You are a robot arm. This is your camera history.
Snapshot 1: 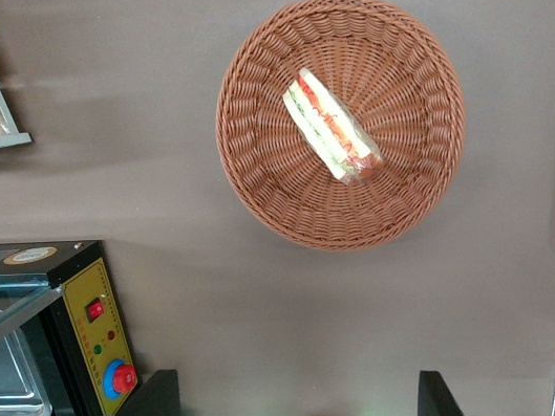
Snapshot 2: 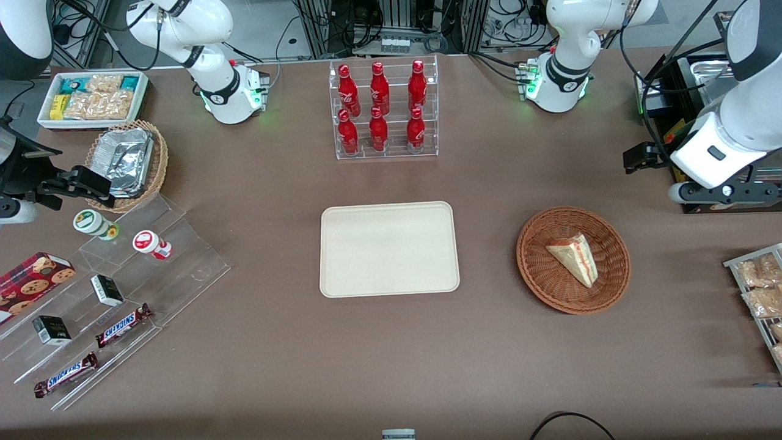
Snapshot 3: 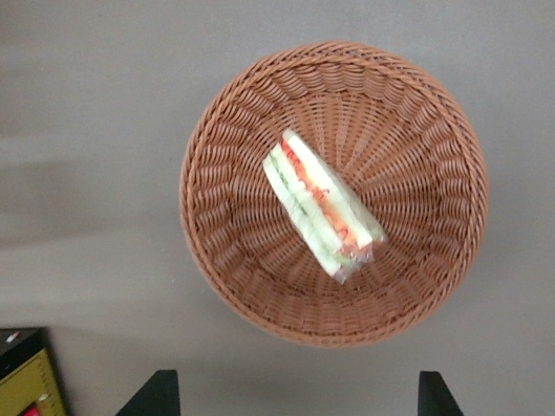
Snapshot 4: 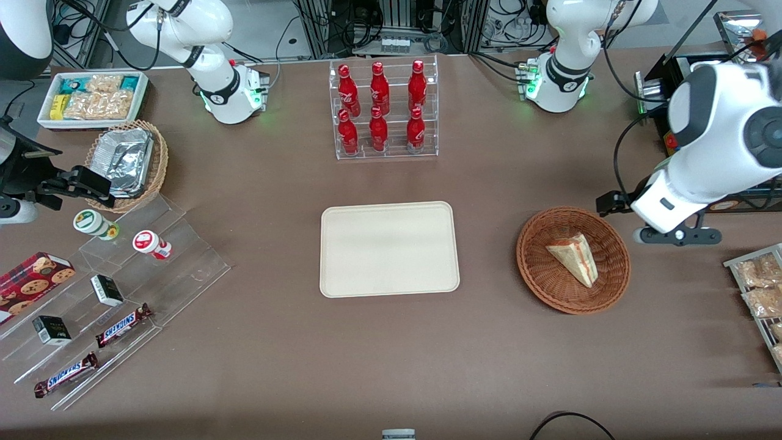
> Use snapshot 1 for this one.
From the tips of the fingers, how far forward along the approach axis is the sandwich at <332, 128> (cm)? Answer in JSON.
{"result_cm": 29.7}
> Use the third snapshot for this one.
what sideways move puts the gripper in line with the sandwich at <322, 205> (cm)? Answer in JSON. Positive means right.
{"right_cm": 0.5}
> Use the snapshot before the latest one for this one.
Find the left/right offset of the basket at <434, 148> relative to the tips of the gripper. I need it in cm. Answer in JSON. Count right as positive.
{"right_cm": 11.4}
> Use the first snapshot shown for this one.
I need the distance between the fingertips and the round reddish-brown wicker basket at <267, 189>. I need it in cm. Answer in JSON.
{"result_cm": 40.4}
